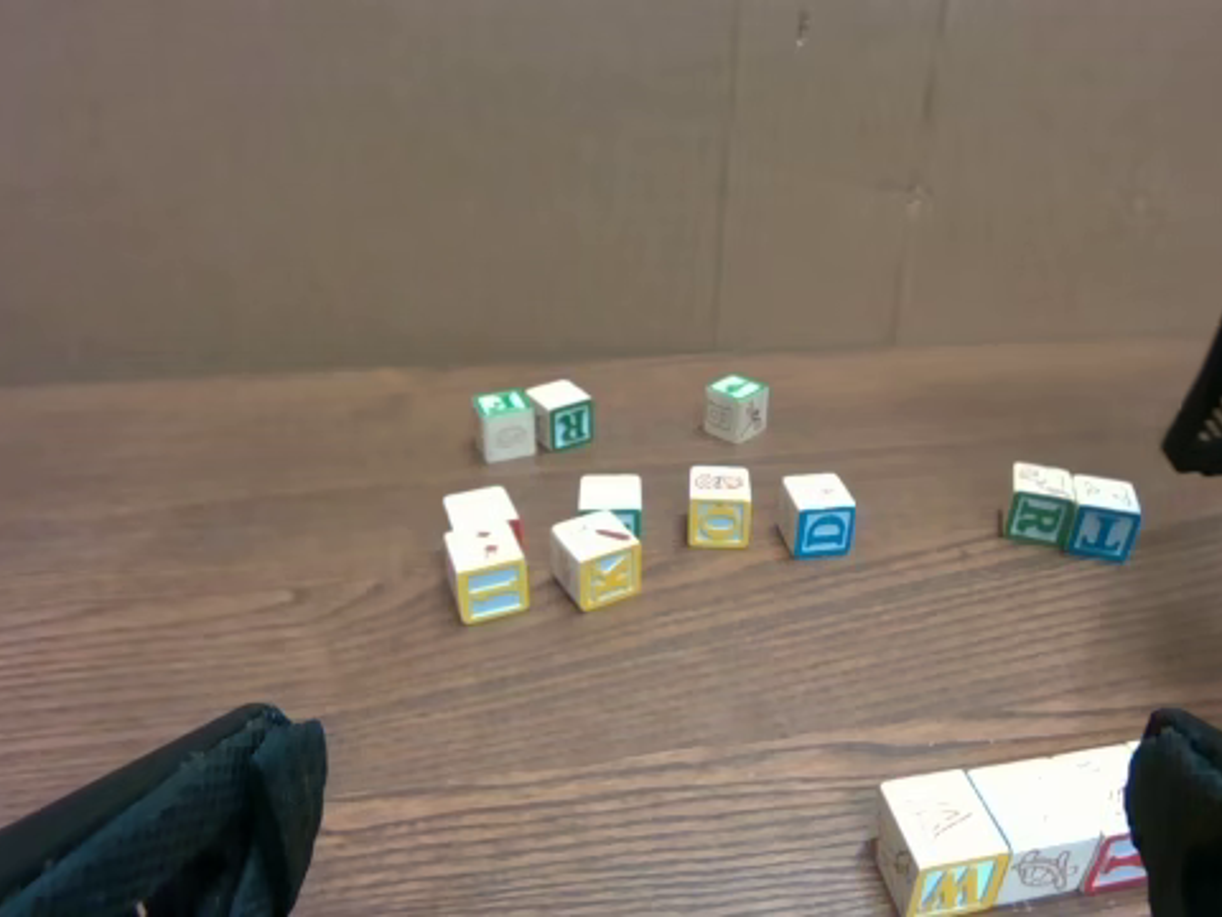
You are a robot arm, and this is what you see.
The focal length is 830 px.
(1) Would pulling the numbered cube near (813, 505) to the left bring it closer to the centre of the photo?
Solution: yes
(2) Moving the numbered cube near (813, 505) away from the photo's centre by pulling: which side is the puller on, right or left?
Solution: right
